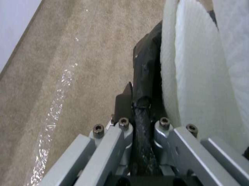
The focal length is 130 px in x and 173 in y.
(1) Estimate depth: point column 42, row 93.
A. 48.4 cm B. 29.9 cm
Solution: A. 48.4 cm
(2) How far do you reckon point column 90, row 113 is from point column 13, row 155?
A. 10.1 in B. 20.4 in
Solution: A. 10.1 in
